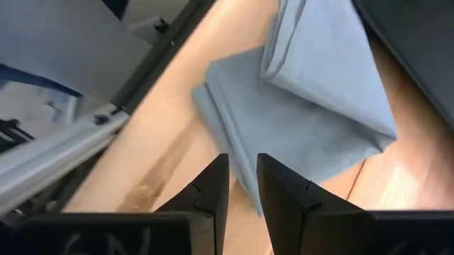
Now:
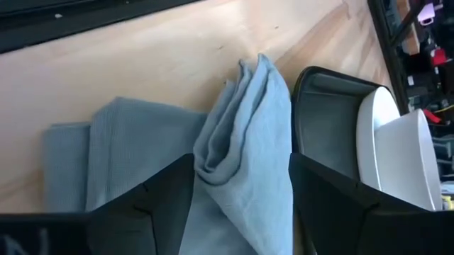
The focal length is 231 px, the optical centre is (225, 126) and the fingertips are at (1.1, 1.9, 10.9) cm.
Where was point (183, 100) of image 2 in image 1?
[255, 43]
